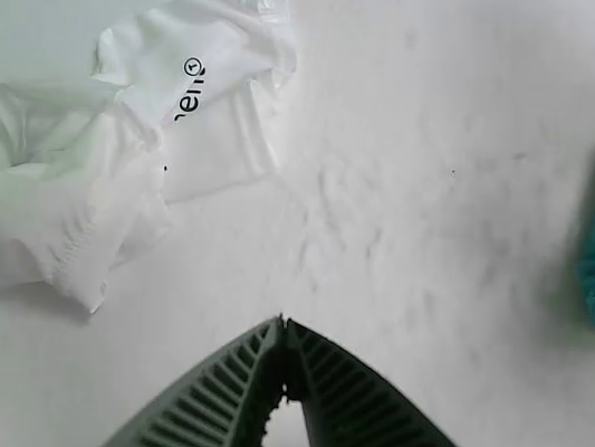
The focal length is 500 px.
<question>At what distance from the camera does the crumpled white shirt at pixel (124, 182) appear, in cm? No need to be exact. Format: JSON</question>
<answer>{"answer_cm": 31}</answer>
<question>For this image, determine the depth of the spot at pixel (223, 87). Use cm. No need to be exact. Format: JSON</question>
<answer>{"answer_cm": 35}</answer>
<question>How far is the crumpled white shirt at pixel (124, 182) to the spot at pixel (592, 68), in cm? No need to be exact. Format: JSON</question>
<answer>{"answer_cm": 30}</answer>
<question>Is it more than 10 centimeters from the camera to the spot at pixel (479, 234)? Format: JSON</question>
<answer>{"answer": true}</answer>
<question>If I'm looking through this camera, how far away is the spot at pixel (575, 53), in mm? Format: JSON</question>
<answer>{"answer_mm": 320}</answer>
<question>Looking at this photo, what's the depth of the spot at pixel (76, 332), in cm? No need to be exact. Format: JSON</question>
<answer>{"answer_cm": 32}</answer>
